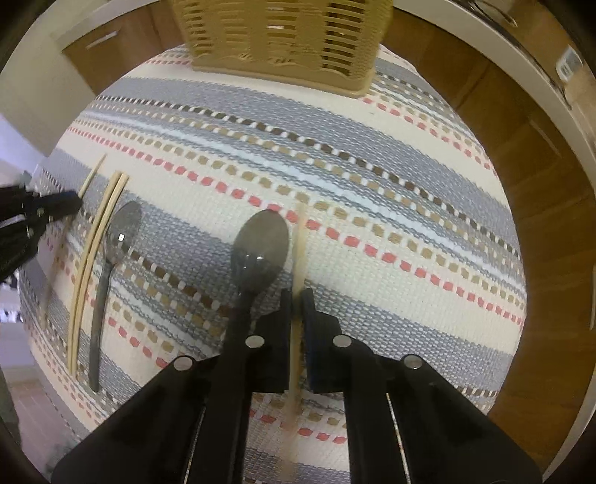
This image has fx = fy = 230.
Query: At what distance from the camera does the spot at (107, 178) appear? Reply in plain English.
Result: Somewhere near 14.5 centimetres.
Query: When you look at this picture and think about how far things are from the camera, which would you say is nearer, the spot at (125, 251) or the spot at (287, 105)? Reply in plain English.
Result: It looks like the spot at (125, 251) is nearer.
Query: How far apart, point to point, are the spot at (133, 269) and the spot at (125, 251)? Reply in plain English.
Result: The distance is about 1.6 centimetres.
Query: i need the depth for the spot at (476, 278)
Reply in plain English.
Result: Its depth is about 13.1 centimetres.
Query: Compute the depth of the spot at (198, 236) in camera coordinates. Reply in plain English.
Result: 13.5 centimetres from the camera.
